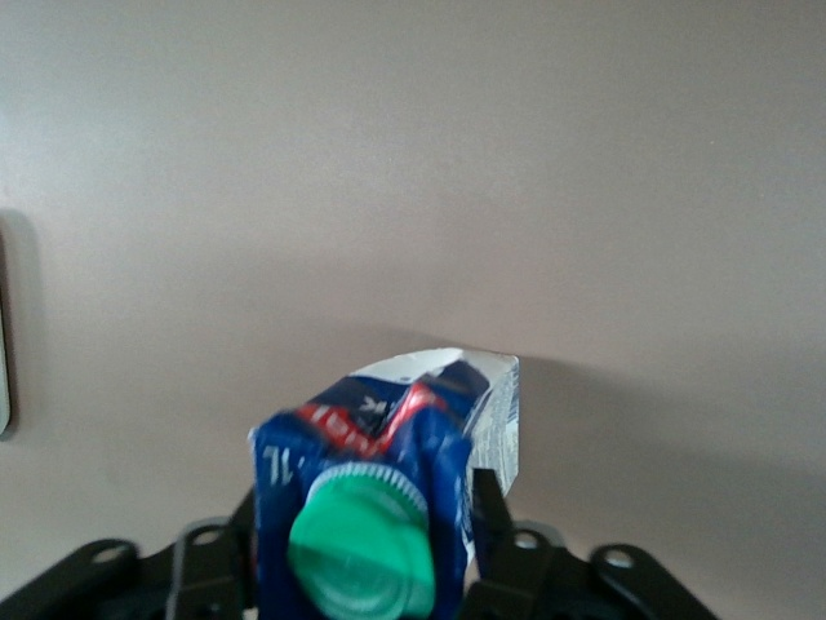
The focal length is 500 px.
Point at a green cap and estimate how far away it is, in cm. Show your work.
Location: (359, 558)
Edge pixels: (289, 541), (427, 541)
Size in the image = 427 - 289 = 138 px
Physical size ≈ 3.5 cm
Distance from the camera = focal length · physical size / size in the image = 500 · 3.5 / 138 = 12.7 cm
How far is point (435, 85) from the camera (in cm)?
28.6
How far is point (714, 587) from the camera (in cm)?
26.5
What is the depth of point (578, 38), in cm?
25.6
